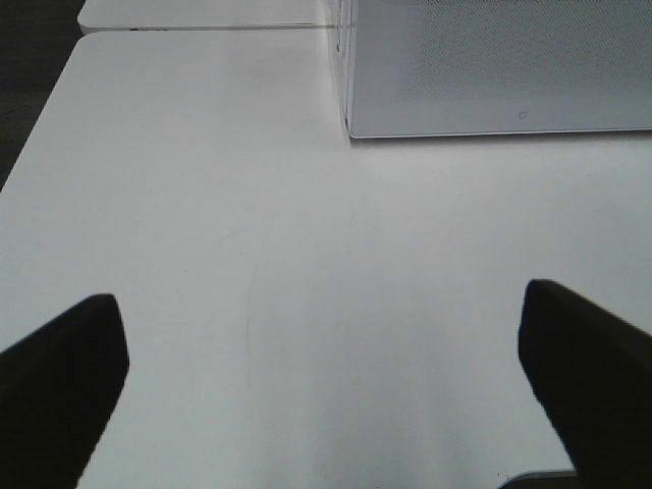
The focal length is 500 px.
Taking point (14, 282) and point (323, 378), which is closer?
point (323, 378)

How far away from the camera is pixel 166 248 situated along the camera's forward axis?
0.450 m

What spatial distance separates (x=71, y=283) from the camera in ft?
1.398

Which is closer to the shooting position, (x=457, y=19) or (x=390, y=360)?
(x=390, y=360)

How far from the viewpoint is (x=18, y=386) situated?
8.2 cm

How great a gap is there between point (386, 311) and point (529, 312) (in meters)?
0.293

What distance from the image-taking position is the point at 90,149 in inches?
21.29

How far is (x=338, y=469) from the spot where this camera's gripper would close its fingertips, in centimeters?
24.5

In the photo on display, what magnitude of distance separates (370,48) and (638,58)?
25.2 cm

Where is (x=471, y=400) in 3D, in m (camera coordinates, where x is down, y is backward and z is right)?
(0.126, -0.358, 0.104)

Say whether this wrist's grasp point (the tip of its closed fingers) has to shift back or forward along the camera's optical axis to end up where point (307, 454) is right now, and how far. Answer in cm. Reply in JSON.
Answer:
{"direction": "forward", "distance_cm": 21.4}

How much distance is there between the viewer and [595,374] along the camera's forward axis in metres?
0.094

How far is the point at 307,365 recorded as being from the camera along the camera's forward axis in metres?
0.376

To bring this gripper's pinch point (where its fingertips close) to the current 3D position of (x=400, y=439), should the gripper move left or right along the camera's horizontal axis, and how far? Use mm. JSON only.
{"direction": "right", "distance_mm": 52}

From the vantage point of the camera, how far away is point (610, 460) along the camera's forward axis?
0.296 feet

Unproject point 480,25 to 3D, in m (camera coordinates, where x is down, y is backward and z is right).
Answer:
(-0.170, -0.440, 0.136)

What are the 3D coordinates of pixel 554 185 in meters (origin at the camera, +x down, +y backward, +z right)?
(-0.036, -0.496, 0.226)

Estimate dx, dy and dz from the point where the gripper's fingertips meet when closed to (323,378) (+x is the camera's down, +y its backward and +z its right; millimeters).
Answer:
(83, -249, 0)

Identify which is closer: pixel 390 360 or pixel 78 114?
pixel 390 360

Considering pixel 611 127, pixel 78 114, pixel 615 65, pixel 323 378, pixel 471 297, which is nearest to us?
pixel 323 378

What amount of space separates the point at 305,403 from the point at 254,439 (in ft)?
0.136

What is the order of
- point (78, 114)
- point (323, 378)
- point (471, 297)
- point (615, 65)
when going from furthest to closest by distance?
1. point (78, 114)
2. point (615, 65)
3. point (471, 297)
4. point (323, 378)

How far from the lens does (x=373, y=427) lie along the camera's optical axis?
34.6 centimetres

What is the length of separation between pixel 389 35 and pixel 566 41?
16.1cm

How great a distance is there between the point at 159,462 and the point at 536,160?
0.437m

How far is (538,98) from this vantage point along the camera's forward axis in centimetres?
50.0

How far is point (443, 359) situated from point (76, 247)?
32.9cm
